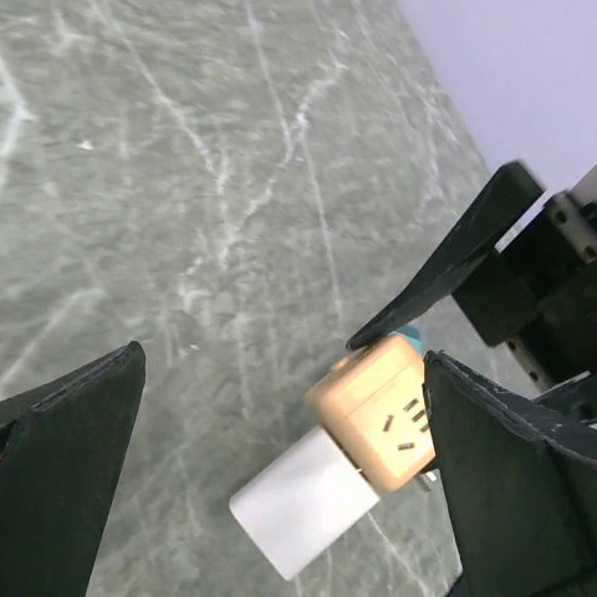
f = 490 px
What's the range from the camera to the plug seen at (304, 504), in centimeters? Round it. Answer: 23 cm
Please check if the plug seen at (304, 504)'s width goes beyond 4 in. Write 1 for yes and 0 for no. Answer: 0
